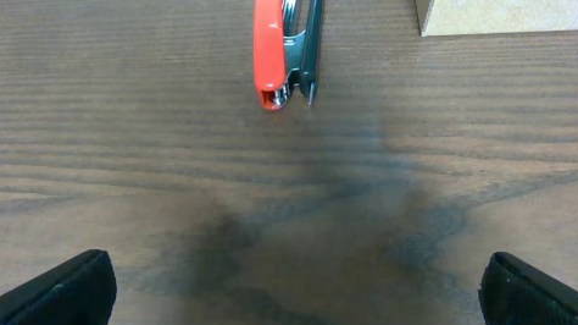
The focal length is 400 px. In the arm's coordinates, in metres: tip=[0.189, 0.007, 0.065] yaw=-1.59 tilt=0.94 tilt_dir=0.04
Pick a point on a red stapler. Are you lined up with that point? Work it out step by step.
Red stapler: pixel (284, 50)
Going straight down, the gripper lands at: (306, 300)
Error right in the image ≈ -0.009 m
Error up in the image ≈ 0.112 m
Image right, in the arm's axes = (cos(yaw), sin(yaw)) = (cos(-1.59), sin(-1.59)) = (-0.019, -1.000)
Image up, in the arm's axes = (-sin(yaw), cos(yaw)) = (1.000, -0.019)
Move = error right × image right + error up × image up = -0.009 × (-0.019, -1.000) + 0.112 × (1.000, -0.019) = (0.112, 0.007) m
New position = tip + move = (0.189, 0.007) + (0.112, 0.007) = (0.301, 0.014) m
Length of the move = √(0.112² + 0.007²) = 0.112 m
Lined up (within 0.02 m)? 0.112 ≥ 0.02, so no
